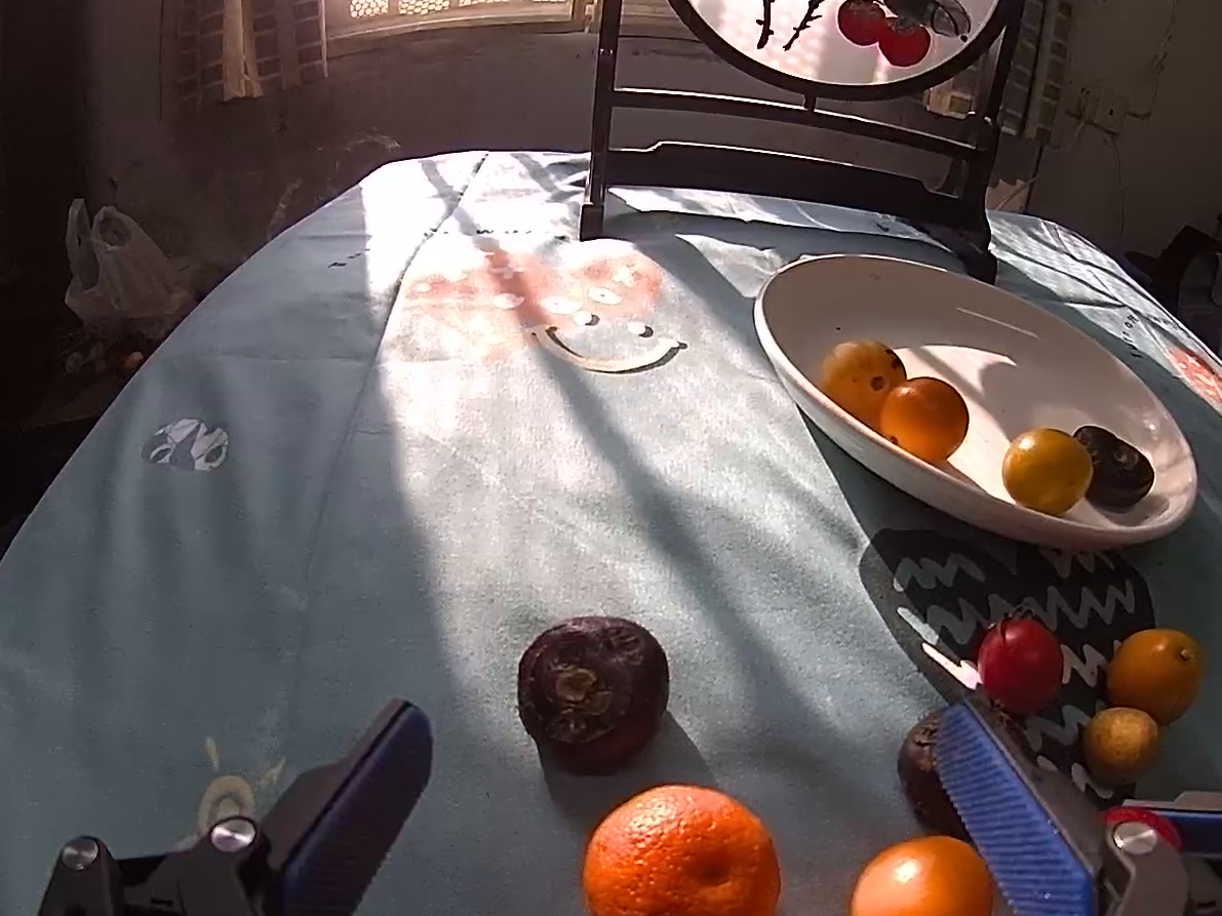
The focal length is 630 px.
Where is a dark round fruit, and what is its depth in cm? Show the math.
Pixel: (593, 681)
Opposite edges: (518, 694), (667, 694)
Size in pixels = 667 - 518 = 149 px
Physical size ≈ 4.0 cm
Depth = focal length · physical size / size in pixels = 630 · 4.0 / 149 = 16.9 cm
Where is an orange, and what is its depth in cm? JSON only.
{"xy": [679, 880], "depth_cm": 11.4}
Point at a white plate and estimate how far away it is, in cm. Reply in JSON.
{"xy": [1021, 366], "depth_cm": 35.5}
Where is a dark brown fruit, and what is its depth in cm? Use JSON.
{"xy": [918, 779], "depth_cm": 15.5}
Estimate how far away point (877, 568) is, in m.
0.226
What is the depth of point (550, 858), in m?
0.143
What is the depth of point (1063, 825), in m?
0.069
